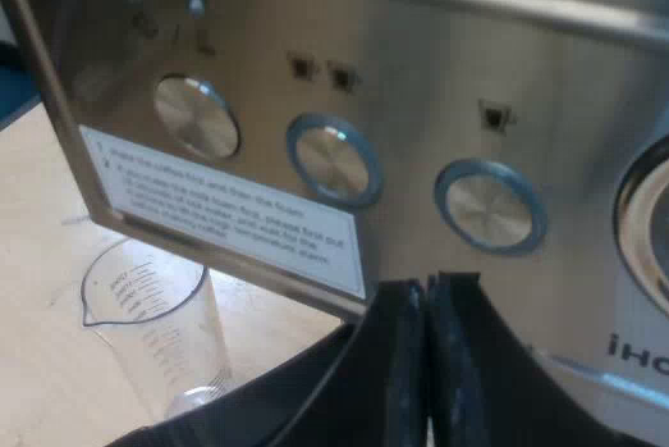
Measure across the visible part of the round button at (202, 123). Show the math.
Physical size ≈ 1.9 cm
Edges: (164, 78), (229, 155)
Size in the image = sqrt((229 - 164)^2 + (155 - 78)^2) = 101 px
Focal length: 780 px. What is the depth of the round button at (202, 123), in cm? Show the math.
Distance = focal length * physical size / size in the image = 780 * 1.9 / 101 = 14.7 cm
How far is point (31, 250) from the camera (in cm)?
49.8
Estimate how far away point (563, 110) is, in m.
0.11
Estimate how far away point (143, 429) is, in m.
0.18
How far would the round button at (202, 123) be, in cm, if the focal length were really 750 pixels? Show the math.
Distance = focal length * physical size / size in the image = 750 * 1.9 / 101 = 14.1 cm
